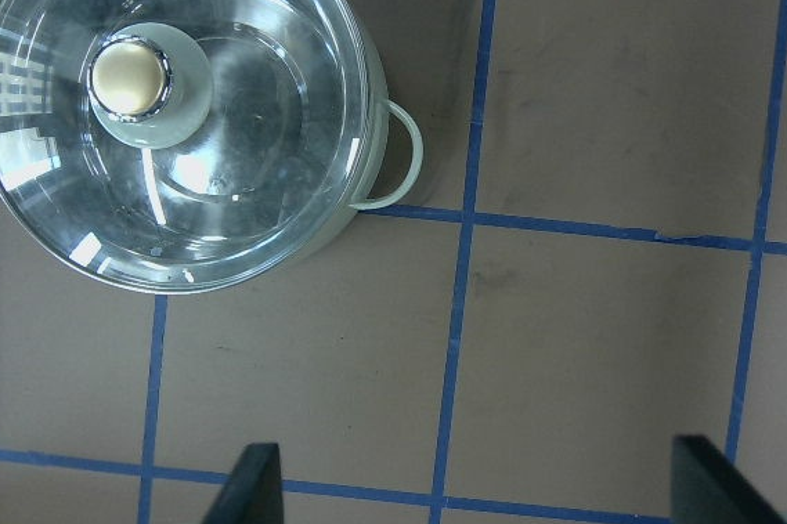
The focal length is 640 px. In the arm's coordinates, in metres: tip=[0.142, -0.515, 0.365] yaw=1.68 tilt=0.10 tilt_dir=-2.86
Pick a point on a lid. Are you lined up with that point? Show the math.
Lid: pixel (173, 122)
Spot straight below the gripper: (448, 287)
Offset right in the image: about -0.148 m
Offset up in the image: about 0.112 m
Image right, in the arm's axes = (cos(yaw), sin(yaw)) = (cos(1.68), sin(1.68)) = (-0.109, 0.994)
Image up, in the arm's axes = (-sin(yaw), cos(yaw)) = (-0.994, -0.109)
Move = offset right * image right + offset up * image up = -0.148 * (-0.109, 0.994) + 0.112 * (-0.994, -0.109) = (-0.095, -0.159) m
New position = tip + move = (0.142, -0.515) + (-0.095, -0.159) = (0.047, -0.674) m
Distance to move = sqrt((-0.095)^2 + (-0.159)^2) = 0.185 m
Lined up (within 0.02 m)? 0.185 >= 0.02, so no
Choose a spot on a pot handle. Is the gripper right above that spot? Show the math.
Pot handle: pixel (379, 202)
Spot straight below the gripper: (448, 287)
Offset right in the image: about -0.050 m
Offset up in the image: about 0.070 m
Image right, in the arm's axes = (cos(yaw), sin(yaw)) = (cos(1.68), sin(1.68)) = (-0.109, 0.994)
Image up, in the arm's axes = (-sin(yaw), cos(yaw)) = (-0.994, -0.109)
Move = offset right * image right + offset up * image up = -0.050 * (-0.109, 0.994) + 0.070 * (-0.994, -0.109) = (-0.064, -0.057) m
New position = tip + move = (0.142, -0.515) + (-0.064, -0.057) = (0.078, -0.572) m
Distance to move = sqrt((-0.064)^2 + (-0.057)^2) = 0.086 m
Lined up (within 0.02 m)? 0.086 >= 0.02, so no
